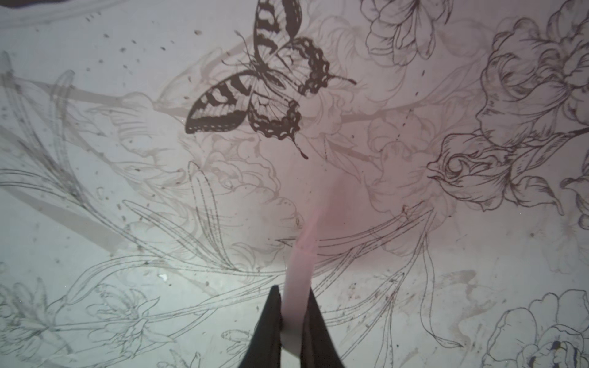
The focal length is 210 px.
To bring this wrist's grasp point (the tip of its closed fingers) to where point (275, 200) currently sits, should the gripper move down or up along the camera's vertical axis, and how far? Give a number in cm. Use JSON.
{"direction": "up", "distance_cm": 3.9}

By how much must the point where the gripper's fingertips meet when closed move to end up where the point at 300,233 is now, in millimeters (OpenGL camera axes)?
(8, 21, -26)

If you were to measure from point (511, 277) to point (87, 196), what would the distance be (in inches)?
10.11

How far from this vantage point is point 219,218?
0.385 ft

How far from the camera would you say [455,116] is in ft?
0.39

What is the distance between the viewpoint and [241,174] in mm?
115

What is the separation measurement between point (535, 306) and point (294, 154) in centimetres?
18.5

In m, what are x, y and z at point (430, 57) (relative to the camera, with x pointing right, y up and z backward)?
(0.077, 0.062, -0.112)

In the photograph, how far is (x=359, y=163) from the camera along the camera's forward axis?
0.386 ft

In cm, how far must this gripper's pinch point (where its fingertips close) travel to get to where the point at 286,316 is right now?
2.0

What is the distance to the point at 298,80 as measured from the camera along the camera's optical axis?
0.362 feet

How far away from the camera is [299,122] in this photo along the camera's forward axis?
0.371 feet

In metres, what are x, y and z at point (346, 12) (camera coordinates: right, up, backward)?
(0.030, 0.081, -0.107)

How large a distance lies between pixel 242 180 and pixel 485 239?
152mm

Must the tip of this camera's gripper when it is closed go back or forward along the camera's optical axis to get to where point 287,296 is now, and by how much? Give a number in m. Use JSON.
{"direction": "back", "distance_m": 0.018}

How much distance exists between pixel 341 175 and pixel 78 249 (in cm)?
15.2

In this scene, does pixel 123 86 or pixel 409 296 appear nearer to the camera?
pixel 123 86

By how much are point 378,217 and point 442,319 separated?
0.08 m

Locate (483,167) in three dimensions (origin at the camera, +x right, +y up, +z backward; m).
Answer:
(0.114, 0.006, -0.122)

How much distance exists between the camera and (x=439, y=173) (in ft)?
0.40

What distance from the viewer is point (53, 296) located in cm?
11.8

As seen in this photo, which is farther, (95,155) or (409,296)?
(409,296)

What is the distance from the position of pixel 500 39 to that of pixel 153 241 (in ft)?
0.72

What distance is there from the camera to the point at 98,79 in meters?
0.10
